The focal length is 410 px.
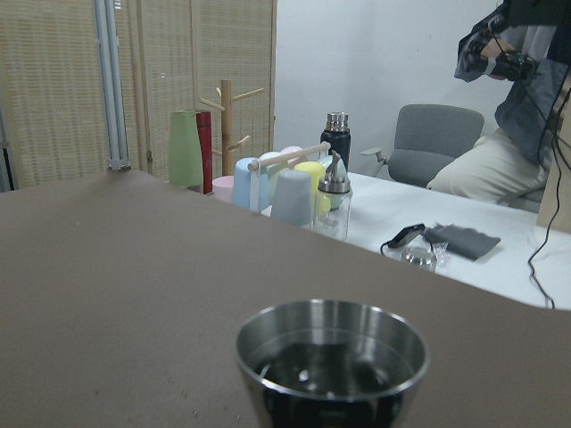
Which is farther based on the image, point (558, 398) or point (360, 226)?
point (360, 226)

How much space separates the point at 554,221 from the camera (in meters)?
0.948

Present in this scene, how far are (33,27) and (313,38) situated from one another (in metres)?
1.759

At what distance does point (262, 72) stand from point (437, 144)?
3.233 feet

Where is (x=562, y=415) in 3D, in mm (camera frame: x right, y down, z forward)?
(213, 154, 317)

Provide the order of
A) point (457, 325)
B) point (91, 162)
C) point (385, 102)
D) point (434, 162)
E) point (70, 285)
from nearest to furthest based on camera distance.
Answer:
point (457, 325) → point (70, 285) → point (91, 162) → point (434, 162) → point (385, 102)

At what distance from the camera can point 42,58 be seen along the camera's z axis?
1233 millimetres

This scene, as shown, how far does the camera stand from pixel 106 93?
811mm

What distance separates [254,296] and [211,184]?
0.519m

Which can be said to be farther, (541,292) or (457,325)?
(541,292)

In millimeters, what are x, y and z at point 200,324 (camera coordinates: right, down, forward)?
(-84, 105, 405)

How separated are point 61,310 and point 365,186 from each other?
92.3cm

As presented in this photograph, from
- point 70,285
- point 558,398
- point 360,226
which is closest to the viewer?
point 558,398

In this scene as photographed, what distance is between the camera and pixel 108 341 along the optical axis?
0.376 meters

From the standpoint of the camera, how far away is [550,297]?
2.230 feet

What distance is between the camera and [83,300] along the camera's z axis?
0.436 m

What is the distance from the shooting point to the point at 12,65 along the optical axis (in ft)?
3.919

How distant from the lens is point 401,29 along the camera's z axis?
7.483 feet

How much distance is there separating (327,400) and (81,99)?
138.8cm

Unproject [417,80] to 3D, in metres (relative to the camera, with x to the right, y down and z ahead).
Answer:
(0.733, -0.755, 2.305)

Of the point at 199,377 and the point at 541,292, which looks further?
the point at 541,292

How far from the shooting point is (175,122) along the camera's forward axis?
2.704 feet

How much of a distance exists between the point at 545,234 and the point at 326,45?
1998mm
